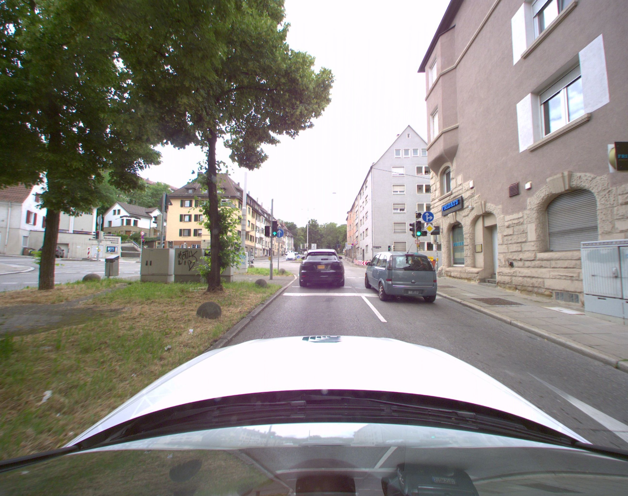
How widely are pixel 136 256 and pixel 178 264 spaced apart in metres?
36.7

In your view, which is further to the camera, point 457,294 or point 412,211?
point 412,211

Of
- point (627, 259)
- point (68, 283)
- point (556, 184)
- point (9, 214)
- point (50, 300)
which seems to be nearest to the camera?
point (627, 259)

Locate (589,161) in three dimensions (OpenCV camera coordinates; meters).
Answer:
(7.00, -2.17, 6.07)

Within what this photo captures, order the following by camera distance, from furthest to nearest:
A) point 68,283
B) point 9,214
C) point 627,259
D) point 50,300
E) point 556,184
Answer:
1. point 9,214
2. point 68,283
3. point 556,184
4. point 50,300
5. point 627,259

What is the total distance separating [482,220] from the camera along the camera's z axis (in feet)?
34.2

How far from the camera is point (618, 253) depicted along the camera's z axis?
4892 millimetres

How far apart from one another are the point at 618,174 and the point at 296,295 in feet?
29.1

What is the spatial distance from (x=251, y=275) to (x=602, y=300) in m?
13.4

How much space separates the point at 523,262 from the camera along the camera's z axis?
8046mm

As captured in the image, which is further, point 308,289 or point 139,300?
point 308,289

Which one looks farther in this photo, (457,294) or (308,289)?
(308,289)

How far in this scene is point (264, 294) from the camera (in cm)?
722

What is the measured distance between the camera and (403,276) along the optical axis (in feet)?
22.7

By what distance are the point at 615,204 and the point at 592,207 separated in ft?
2.38

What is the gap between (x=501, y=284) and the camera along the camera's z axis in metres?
8.92

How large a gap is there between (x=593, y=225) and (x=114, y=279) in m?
15.6

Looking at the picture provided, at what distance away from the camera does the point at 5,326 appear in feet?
12.5

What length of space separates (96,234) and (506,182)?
33.2 metres

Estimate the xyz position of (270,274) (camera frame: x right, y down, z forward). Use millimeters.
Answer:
(-3047, 1711, 14863)

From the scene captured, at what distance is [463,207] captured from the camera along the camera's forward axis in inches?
454

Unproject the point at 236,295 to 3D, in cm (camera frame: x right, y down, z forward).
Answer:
(-238, 141, 684)

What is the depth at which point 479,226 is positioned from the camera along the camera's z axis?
10.7 meters
